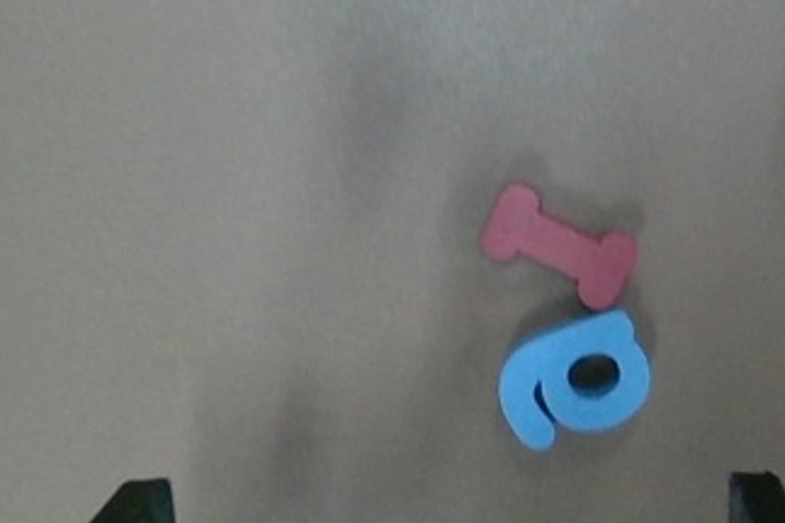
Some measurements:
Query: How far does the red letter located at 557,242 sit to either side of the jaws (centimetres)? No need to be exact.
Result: right by 2
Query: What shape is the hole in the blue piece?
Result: The hole is a rounded oval.
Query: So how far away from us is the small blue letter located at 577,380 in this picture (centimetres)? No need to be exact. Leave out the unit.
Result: 21
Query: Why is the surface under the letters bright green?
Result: It isn't green; it's a plain grey.
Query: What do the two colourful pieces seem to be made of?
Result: They look like they're made of foam or soft plastic.
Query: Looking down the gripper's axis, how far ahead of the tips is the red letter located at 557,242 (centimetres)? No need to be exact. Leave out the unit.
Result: 4
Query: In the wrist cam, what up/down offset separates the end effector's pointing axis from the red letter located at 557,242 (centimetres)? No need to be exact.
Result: up by 3
